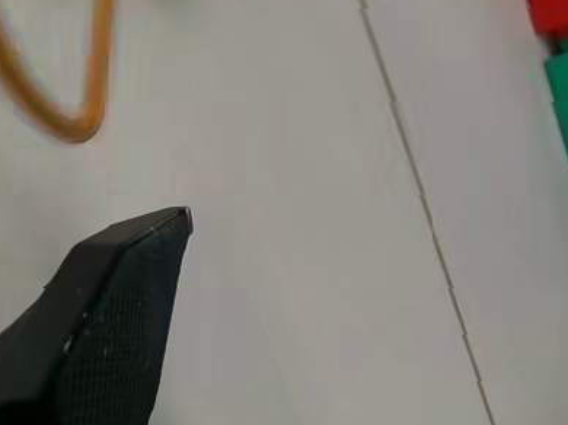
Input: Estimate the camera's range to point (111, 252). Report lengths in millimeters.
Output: around 77mm
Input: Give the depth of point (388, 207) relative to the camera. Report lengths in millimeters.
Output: around 325mm
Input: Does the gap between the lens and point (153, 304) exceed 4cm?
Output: yes
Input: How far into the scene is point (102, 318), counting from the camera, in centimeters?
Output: around 7.0cm
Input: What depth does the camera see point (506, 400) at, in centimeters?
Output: around 39.7cm
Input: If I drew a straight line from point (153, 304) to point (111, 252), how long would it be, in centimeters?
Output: around 1.2cm
